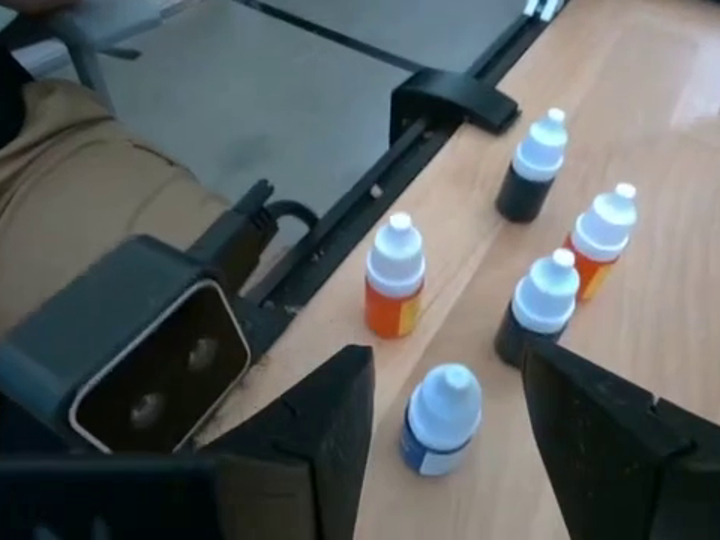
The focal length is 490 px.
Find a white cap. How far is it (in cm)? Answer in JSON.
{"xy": [542, 305], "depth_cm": 13.8}
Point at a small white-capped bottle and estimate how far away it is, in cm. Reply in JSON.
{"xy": [441, 414], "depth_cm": 11.5}
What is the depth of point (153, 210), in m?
0.47
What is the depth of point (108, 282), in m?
0.11
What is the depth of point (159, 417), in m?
0.12
